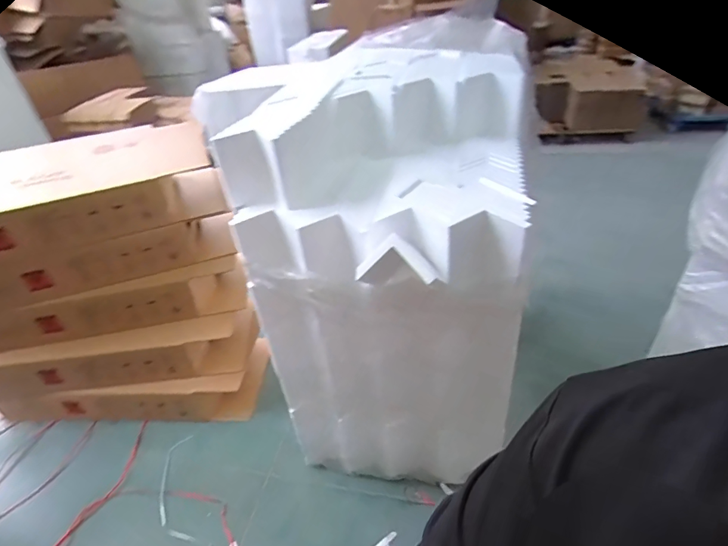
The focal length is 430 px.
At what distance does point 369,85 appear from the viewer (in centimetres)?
113.2

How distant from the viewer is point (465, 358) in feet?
3.733

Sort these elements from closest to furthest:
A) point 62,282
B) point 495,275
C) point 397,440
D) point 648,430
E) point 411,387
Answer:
point 648,430
point 495,275
point 411,387
point 397,440
point 62,282

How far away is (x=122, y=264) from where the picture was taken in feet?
5.276

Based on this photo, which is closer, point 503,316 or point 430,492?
point 503,316

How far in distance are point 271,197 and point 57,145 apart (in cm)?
120.4

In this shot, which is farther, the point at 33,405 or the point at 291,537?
the point at 33,405

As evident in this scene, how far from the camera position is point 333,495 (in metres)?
1.525

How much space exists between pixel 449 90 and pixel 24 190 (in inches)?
56.82

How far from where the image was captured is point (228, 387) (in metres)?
1.711

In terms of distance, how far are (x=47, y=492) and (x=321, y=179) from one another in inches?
64.27

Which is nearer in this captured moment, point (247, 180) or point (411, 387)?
point (247, 180)

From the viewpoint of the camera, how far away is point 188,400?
1713 mm

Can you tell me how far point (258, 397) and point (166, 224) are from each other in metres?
0.802

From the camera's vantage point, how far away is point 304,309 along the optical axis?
105.2 cm

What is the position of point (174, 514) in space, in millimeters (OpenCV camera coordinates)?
(-652, 832, 1458)

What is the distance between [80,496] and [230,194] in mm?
1539

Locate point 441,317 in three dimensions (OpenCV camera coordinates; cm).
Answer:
(18.6, 10.7, 104.2)

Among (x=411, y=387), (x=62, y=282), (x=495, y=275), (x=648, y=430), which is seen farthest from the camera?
(x=62, y=282)

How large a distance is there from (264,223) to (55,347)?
1.254 metres

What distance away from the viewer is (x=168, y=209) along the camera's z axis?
5.310 ft

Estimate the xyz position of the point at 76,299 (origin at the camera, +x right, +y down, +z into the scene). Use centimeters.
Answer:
(-108.5, 10.0, 160.6)

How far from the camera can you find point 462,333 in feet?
3.553
